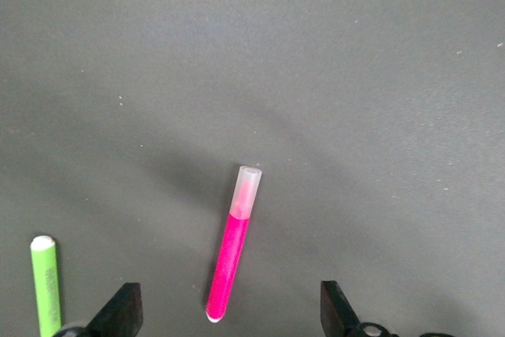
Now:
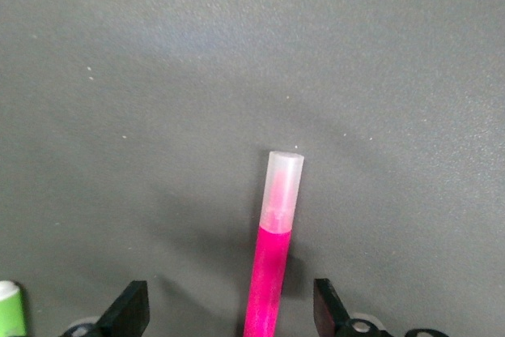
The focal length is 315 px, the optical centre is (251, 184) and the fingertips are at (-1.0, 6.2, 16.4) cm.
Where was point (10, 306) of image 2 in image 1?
[49, 254]
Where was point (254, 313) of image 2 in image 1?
[222, 266]
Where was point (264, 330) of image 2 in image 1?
[227, 278]
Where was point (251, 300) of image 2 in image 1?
[221, 258]
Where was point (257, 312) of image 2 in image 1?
[224, 266]
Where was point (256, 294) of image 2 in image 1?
[224, 255]
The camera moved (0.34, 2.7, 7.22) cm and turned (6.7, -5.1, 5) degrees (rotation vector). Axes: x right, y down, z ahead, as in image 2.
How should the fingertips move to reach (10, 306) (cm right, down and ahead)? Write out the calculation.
Match in image 1: (49, 254)
Lens distortion: small
Corrected for the turn = (49, 254) rotated by (-6.7, 5.1, -5) degrees = (88, 305)
Shift in x = 88 - 10 = 78 px
Pixels from centre = 88 - 251 = -163 px
Depth = (focal length · move right - pixels from centre · move ahead) / shift = (315 · 0.34 - (-163) · 7.22) / 78 = (107.1 - (-1176.86)) / 78 = 1283.96 / 78 = 16.5 cm
Right of the camera ≈ -12.8 cm
Down from the camera ≈ 6.5 cm
From the fingertips = (right, down, depth) - fingertips = (-12.8, 6.5, 16.5) - (-1.0, 6.2, 16.4) = (-11.8, 0.3, 0.1) cm
Between the fingers? no
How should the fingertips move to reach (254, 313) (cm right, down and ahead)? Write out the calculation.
Match in image 1: (222, 266)
Lens distortion: small
Corrected for the turn = (222, 266) rotated by (-6.7, 5.1, -5) degrees = (259, 307)
Shift in y = 307 - 313 = -6 px, too small to triangulate
Depth by eye ≈ 15.1 cm
Right of the camera = (x - centre x) · depth / focal length = (254 - 251) · 15.1 / 315 = 0.1 cm
Down from the camera = (y - centre y) · depth / focal length = (313 - 184) · 15.1 / 315 = 6.2 cm
From the fingertips = (right, down, depth) - fingertips = (0.1, 6.2, 15.1) - (-1.0, 6.2, 16.4) = (1.1, 0.0, -1.3) cm
Between the fingers? yes
